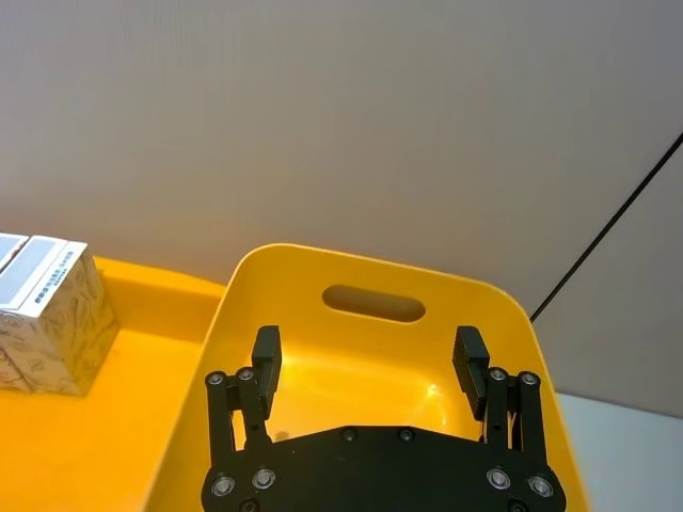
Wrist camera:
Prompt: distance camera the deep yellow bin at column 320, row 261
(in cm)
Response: 29.6 cm

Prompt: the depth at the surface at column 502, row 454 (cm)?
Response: 11.5 cm

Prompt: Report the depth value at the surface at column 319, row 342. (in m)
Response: 0.355 m

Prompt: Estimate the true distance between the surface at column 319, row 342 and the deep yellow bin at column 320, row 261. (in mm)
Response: 91 mm

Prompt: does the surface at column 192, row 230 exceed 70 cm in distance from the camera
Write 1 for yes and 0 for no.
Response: 0

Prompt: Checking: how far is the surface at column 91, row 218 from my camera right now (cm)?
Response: 31.4 cm

